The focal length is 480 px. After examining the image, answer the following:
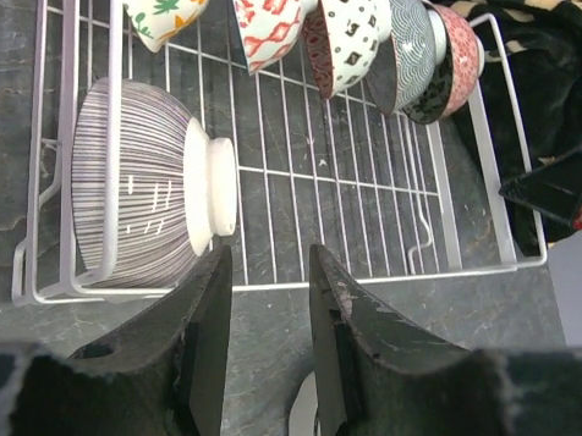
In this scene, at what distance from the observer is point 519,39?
1.869ft

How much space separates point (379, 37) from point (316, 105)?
135 mm

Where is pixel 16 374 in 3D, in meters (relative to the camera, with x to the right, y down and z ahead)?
(-0.019, 0.011, 0.032)

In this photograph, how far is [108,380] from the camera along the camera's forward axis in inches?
1.64

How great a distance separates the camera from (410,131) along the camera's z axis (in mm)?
589

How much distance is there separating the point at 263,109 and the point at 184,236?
0.798 ft

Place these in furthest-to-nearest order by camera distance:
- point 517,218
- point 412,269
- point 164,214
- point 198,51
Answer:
point 517,218, point 412,269, point 198,51, point 164,214

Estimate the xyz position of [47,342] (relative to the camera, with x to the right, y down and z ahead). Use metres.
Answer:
(-0.141, 0.072, 0.274)

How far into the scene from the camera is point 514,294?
676 millimetres

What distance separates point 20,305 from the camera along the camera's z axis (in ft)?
0.873

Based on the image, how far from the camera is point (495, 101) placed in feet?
1.950

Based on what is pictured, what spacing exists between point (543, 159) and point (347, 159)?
0.276 meters

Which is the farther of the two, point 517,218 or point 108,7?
point 517,218

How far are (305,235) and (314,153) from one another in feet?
0.277

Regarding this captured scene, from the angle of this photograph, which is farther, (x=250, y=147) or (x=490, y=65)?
(x=490, y=65)

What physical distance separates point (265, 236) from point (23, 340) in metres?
0.194

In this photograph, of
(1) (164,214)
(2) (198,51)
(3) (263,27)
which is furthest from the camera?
(2) (198,51)

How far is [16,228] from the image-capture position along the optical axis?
0.899 ft

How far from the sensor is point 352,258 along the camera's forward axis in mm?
467

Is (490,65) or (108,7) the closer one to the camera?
(108,7)

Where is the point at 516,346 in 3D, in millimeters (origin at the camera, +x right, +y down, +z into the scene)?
(299, 170, 649)

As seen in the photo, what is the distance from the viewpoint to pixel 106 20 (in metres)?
0.337

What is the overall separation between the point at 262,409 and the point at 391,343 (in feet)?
1.029
